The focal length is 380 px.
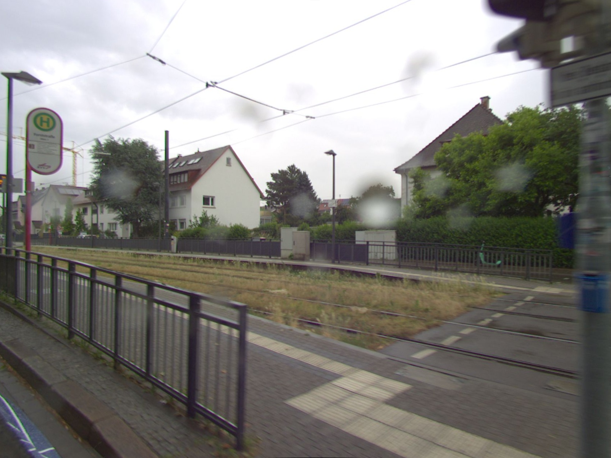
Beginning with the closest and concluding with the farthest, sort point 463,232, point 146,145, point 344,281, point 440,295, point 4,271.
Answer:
point 4,271, point 440,295, point 344,281, point 463,232, point 146,145

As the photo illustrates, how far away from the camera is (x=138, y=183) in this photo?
141 ft

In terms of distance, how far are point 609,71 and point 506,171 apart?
17046 mm

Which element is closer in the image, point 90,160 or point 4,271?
point 4,271

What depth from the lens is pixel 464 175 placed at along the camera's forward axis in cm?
2081

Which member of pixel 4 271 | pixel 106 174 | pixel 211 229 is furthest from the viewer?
pixel 106 174

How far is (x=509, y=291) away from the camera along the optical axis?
31.2ft

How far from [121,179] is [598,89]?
45.8 meters

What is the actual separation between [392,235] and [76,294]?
15.9 metres

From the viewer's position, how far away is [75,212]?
6863cm

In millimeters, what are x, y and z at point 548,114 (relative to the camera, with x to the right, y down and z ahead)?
(1399, -638, 2146)

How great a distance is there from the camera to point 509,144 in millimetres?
20038

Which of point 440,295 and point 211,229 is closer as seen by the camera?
point 440,295

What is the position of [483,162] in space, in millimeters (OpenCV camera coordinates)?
(8952, -3224, 18842)

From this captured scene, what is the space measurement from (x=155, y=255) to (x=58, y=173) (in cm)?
1804

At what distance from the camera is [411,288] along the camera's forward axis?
1066 centimetres

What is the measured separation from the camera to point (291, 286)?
36.3ft

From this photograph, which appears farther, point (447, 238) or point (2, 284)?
point (447, 238)

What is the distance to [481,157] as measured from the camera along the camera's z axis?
20616mm

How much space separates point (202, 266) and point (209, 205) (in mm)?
30045

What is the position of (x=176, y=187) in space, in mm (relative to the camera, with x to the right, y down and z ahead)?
(-15861, -4915, 47308)

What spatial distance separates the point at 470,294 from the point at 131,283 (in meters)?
9.98

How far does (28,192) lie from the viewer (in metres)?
6.93
